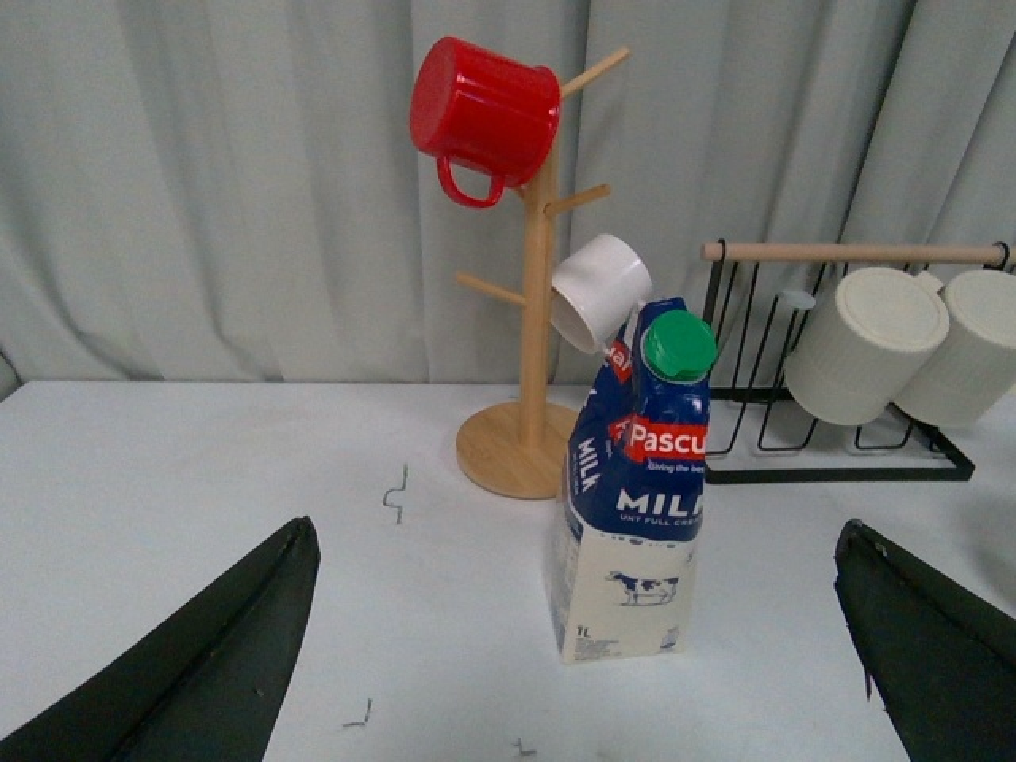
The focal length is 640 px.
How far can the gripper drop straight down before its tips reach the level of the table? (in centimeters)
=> 25.3 cm.
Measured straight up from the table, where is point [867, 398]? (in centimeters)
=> 9.0 cm.
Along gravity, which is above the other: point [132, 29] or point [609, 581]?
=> Point [132, 29].
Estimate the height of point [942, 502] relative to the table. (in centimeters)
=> 0.0 cm.
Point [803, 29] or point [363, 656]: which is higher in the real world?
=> Point [803, 29].
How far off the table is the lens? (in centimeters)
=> 32.3 cm.
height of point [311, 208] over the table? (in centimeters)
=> 18.9 cm.
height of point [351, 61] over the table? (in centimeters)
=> 29.5 cm.
